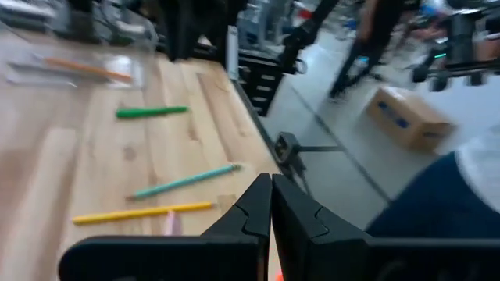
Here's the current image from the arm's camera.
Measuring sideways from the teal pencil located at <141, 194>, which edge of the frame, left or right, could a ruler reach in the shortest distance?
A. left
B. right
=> A
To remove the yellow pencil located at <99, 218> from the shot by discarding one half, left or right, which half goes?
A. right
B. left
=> B
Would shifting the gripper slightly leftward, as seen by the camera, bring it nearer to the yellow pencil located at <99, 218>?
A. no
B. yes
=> B
